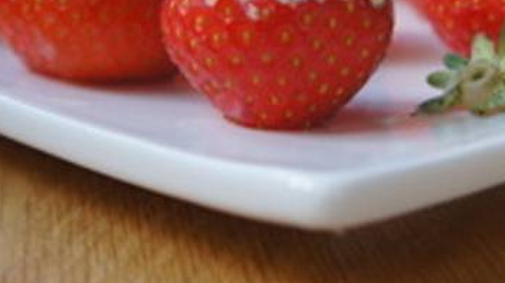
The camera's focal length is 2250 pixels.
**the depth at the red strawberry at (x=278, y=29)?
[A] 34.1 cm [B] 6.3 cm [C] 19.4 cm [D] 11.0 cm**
A

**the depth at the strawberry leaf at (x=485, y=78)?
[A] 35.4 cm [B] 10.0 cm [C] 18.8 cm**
A

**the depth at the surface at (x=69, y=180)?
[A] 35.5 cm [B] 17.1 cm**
A

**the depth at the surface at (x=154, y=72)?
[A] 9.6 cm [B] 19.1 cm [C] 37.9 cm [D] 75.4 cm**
C

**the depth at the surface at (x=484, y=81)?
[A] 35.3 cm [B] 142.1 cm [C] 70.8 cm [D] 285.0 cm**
A

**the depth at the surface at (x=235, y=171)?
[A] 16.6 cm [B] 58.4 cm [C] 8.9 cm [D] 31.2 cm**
D

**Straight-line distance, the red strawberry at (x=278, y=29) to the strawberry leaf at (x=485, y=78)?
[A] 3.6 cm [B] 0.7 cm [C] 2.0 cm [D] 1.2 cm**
A

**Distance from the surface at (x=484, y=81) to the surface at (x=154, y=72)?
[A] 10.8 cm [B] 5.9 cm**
B

